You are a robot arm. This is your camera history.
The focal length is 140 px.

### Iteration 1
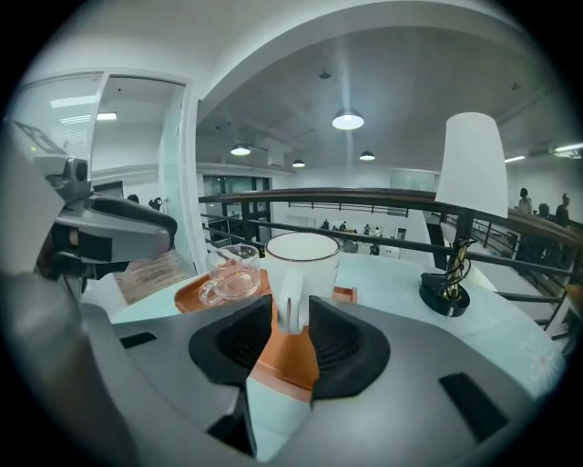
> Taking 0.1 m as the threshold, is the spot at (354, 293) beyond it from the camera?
yep
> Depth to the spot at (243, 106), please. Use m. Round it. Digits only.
2.5
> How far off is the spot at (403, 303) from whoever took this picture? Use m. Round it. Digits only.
0.2

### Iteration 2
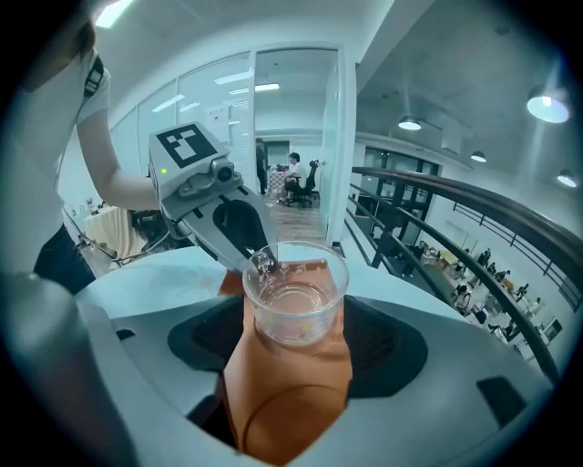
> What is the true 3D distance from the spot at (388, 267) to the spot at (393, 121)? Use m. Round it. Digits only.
4.4
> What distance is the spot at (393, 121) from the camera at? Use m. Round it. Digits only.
2.7

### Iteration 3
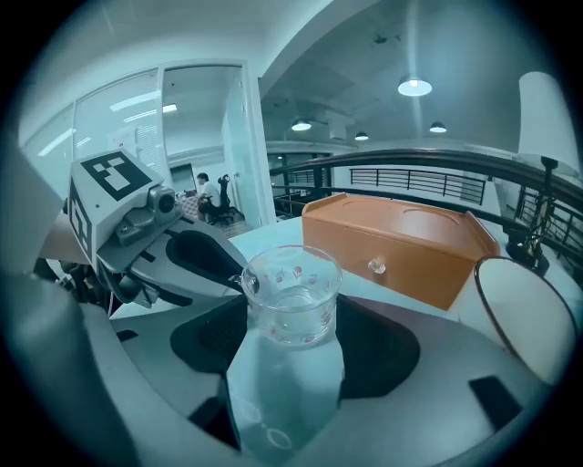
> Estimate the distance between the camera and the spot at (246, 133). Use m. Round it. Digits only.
1.3
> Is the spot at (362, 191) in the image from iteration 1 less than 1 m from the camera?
yep
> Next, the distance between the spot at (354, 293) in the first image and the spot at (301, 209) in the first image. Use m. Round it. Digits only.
6.8
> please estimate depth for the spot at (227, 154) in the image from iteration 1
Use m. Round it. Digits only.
3.9
